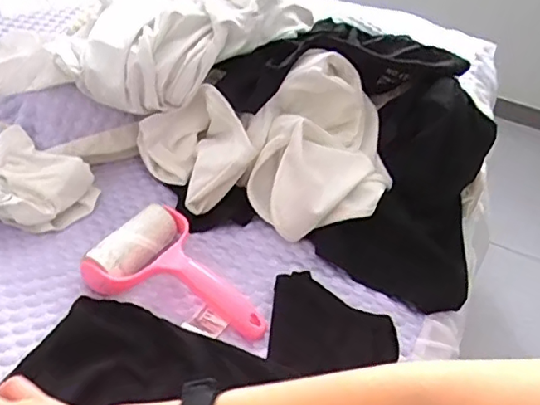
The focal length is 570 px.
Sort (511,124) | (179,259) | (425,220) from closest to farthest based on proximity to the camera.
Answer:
(179,259) < (425,220) < (511,124)

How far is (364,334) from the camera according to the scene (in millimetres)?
566

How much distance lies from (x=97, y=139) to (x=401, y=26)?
867 mm

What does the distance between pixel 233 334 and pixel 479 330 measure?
1085 millimetres

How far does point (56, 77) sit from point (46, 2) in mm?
633

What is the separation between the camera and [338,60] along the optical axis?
0.702 metres

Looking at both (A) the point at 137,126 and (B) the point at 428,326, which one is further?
(A) the point at 137,126

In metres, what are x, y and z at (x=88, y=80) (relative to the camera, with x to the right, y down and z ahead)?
(-0.223, -0.150, 0.694)

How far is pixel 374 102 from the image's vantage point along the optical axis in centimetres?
74.8

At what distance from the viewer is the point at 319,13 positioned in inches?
52.65

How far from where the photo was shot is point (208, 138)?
0.737 meters

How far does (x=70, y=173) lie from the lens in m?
0.661

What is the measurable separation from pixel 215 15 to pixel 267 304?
0.386 meters

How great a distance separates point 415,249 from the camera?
0.638 meters

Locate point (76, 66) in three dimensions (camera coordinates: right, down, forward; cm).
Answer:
(-23.7, -16.6, 69.5)

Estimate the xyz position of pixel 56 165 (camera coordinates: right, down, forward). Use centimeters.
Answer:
(-25.2, -4.4, 66.9)

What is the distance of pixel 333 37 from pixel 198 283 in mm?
368

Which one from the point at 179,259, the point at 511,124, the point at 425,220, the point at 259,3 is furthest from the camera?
the point at 511,124

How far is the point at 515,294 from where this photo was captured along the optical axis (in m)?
1.450

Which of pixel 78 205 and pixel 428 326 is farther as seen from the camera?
pixel 78 205

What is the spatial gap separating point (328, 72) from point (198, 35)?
0.169 m

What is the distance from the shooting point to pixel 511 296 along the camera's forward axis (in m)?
1.452

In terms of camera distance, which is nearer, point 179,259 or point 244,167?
point 179,259
